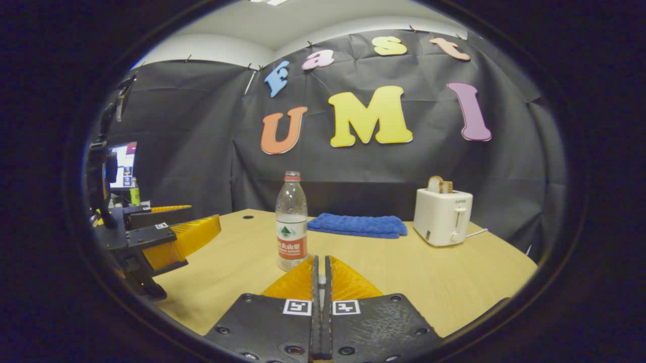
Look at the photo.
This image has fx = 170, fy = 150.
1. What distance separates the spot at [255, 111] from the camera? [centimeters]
94.8 centimeters.
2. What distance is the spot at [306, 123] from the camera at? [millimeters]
771 millimeters.
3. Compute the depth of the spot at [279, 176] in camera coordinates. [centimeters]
84.2 centimeters.
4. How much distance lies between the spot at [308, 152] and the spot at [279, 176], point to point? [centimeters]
22.3 centimeters.
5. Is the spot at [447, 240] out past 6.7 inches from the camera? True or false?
True.
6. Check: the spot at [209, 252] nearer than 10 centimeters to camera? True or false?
False.
